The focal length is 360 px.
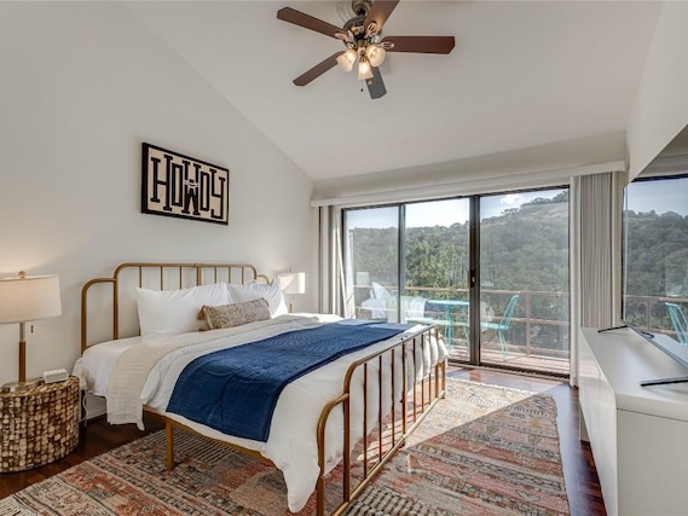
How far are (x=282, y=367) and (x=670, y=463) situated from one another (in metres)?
1.49

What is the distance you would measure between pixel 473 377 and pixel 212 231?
10.1 feet

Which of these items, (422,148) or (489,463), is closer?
(489,463)

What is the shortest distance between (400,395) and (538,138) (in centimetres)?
294

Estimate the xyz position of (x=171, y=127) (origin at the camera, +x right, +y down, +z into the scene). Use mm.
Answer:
(-1582, -1192, 3229)

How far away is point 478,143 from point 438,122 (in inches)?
21.2

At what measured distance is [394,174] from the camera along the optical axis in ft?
15.1

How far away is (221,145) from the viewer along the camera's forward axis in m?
3.74

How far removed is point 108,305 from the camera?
275 centimetres

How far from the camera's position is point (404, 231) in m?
4.67

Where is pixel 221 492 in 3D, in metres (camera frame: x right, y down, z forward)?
(-0.63, 1.20, 1.81)

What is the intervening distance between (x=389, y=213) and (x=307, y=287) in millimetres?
1548

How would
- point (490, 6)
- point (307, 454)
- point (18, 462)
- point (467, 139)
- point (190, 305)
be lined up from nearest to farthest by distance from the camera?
1. point (307, 454)
2. point (18, 462)
3. point (490, 6)
4. point (190, 305)
5. point (467, 139)

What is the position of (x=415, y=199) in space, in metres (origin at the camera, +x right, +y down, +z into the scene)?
(0.87, -0.71, 4.42)

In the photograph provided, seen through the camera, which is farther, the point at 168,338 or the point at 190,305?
the point at 190,305

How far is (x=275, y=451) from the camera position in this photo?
1514 mm

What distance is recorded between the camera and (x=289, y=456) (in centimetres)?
147

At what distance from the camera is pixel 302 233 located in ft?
16.4

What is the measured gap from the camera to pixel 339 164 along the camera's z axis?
15.6ft

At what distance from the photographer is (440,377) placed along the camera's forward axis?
3.37 meters

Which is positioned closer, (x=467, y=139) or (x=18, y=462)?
(x=18, y=462)

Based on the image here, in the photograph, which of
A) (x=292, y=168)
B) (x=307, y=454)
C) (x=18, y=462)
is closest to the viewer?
(x=307, y=454)

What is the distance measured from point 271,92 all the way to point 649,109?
3119 millimetres
